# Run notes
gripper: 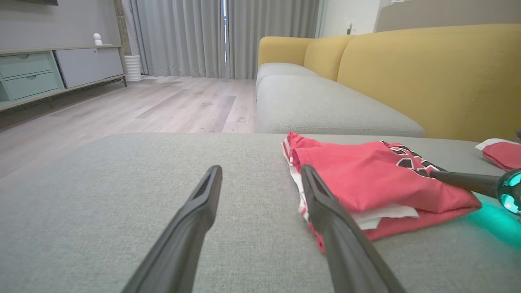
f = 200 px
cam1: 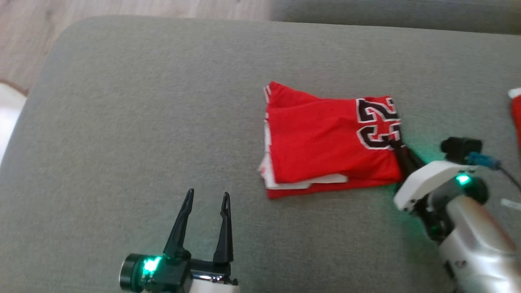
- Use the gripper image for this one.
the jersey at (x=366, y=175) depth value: 234 mm
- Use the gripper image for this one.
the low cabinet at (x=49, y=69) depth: 1516 mm
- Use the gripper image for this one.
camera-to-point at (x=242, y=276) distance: 168 mm
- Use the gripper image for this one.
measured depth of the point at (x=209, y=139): 401 mm
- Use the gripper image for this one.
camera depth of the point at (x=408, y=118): 724 mm
